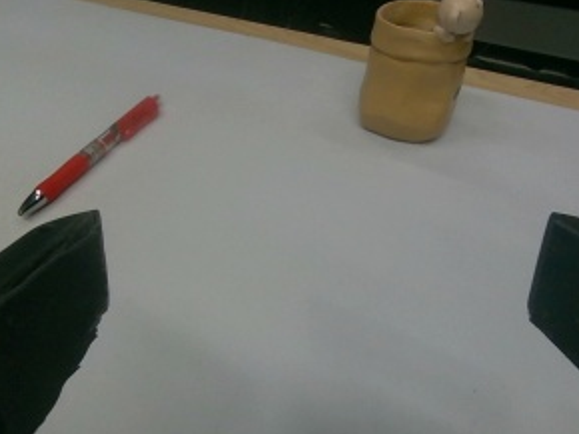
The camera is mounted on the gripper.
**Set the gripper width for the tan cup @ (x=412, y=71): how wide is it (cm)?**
Roughly 6.4cm.

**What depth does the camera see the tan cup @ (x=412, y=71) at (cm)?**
I'd say 28.6cm.

